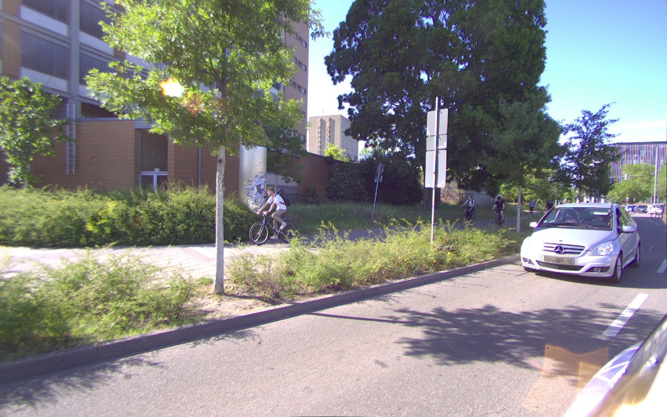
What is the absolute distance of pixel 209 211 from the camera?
36.0 ft

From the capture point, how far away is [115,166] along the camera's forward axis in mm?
18089

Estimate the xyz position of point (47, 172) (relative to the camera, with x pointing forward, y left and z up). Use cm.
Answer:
(1949, 1591, 172)

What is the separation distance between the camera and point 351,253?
725cm

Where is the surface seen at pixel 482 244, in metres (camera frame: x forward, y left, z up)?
(9.67, -4.29, -1.08)

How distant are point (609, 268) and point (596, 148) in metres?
17.4

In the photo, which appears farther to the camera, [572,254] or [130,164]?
[130,164]

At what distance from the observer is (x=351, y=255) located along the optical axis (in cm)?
732

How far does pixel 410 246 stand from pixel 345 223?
7.77m

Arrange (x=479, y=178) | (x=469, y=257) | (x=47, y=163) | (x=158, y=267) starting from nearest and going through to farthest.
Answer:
(x=158, y=267), (x=469, y=257), (x=47, y=163), (x=479, y=178)

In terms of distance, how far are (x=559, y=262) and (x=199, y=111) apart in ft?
24.2

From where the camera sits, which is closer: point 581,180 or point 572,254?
point 572,254

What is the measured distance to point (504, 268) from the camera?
829 centimetres

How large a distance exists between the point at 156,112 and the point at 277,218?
6.22 m

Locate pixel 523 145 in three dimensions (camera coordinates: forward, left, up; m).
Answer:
(12.21, -6.89, 2.02)

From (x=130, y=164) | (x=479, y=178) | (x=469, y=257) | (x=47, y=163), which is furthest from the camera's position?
(x=479, y=178)

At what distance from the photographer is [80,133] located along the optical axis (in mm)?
18730

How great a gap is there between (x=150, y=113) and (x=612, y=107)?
25276mm

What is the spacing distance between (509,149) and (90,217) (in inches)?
521

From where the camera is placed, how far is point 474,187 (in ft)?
111

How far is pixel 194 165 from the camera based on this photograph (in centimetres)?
1815

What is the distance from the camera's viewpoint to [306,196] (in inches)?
1077

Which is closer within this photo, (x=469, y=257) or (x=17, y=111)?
(x=469, y=257)
